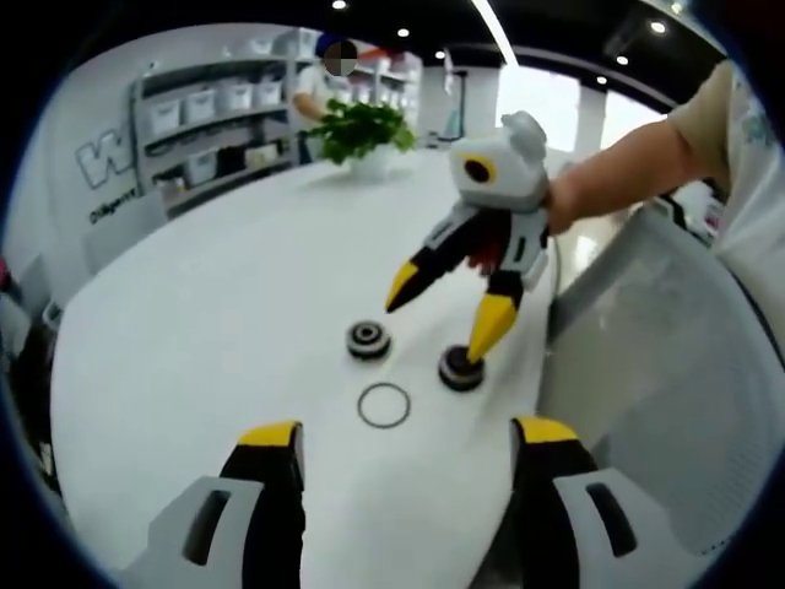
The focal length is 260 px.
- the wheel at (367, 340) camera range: 24.1 cm
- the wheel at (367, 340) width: 4.1 cm
